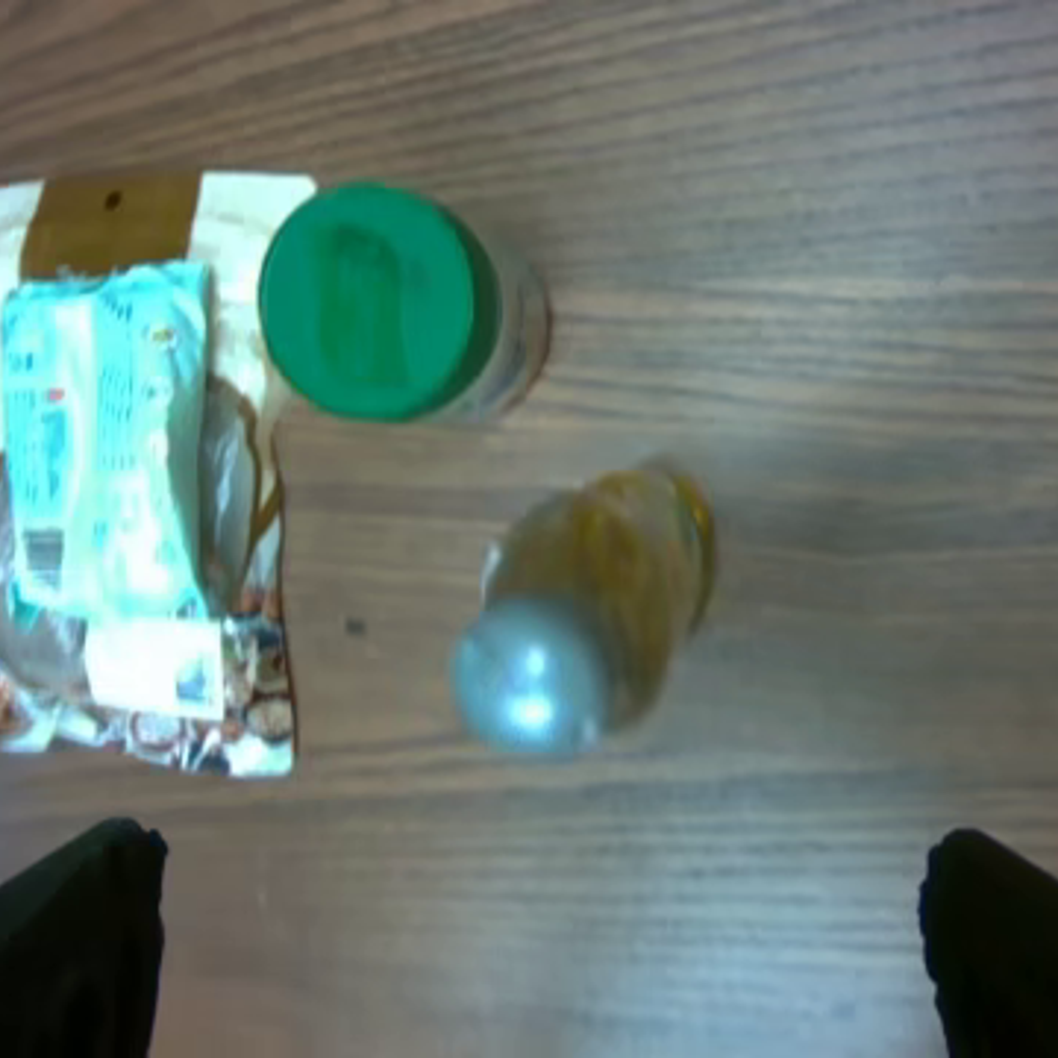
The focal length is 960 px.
The span of the bottle at (401, 298) from edge to edge is 6.2 centimeters.
From where the picture was taken, the bottle at (401, 298) is about 26.0 centimeters away.
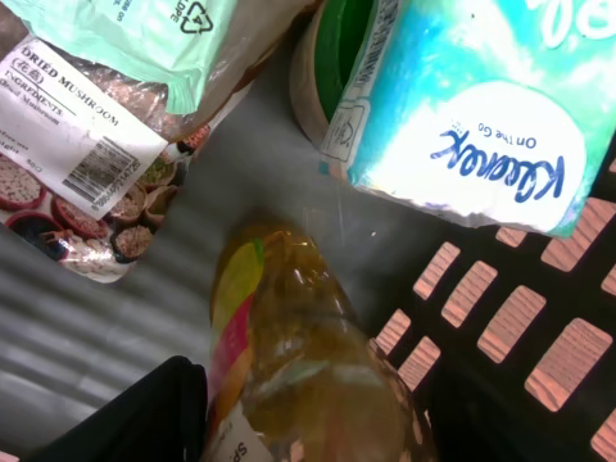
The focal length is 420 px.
The span of the barcode label at (108, 166) from edge to edge is 1.5 centimeters.
From where the picture was taken, the barcode label at (108, 166) is about 13.6 centimeters away.
